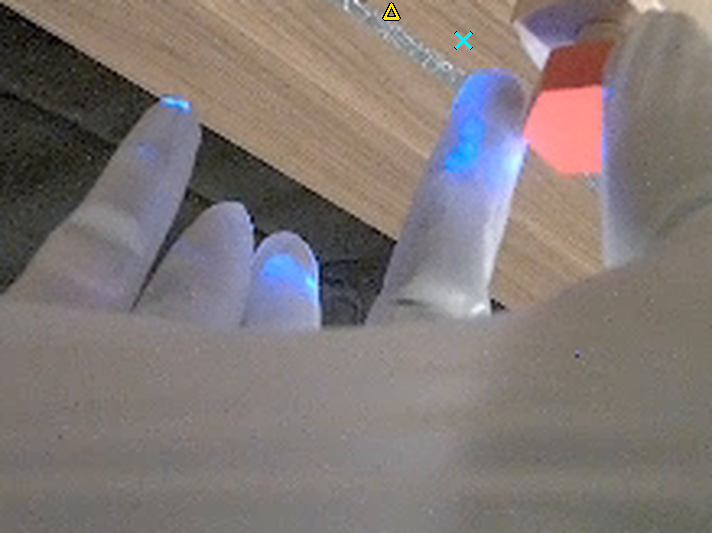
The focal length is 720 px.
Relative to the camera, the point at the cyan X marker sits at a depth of 0.387 meters.
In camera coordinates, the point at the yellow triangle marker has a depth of 0.383 meters.
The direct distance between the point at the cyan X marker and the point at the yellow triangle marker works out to 0.040 meters.
